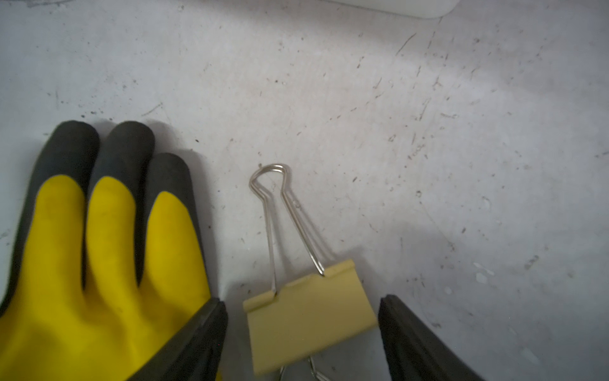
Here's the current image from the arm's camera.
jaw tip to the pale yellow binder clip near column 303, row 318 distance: 6 millimetres
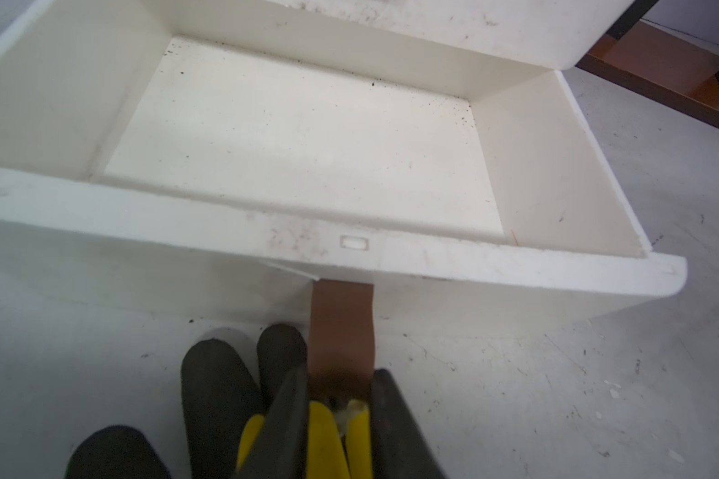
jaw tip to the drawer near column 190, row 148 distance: 145 millimetres
